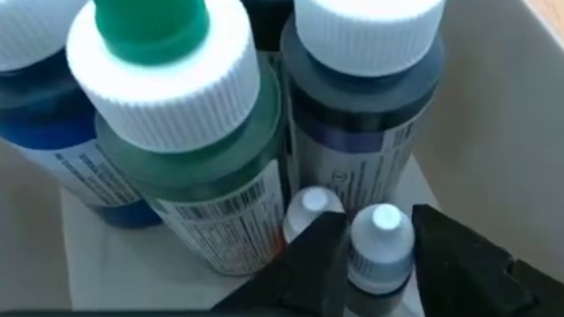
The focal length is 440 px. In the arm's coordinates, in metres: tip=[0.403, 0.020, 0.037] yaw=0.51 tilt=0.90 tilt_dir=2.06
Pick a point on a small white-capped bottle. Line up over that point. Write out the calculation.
Small white-capped bottle: pixel (377, 250)
Where the gripper would land: (380, 220)
Error right in the image ~ -0.002 m
Error up in the image ~ -0.010 m
Image right, in the arm's axes = (cos(yaw), sin(yaw)) = (cos(0.51), sin(0.51)) = (0.873, 0.488)
Image up, in the arm's axes = (-sin(yaw), cos(yaw)) = (-0.488, 0.873)
Move = error right * image right + error up * image up = -0.002 * (0.873, 0.488) + (-0.010) * (-0.488, 0.873) = (0.003, -0.010) m
Target = tip + move = (0.403, 0.020) + (0.003, -0.010) = (0.406, 0.010) m
Length of the move = sqrt(0.003**2 + (-0.010)**2) = 0.010 m
Lined up already (within 0.02 m)? 0.010 < 0.02, so yes
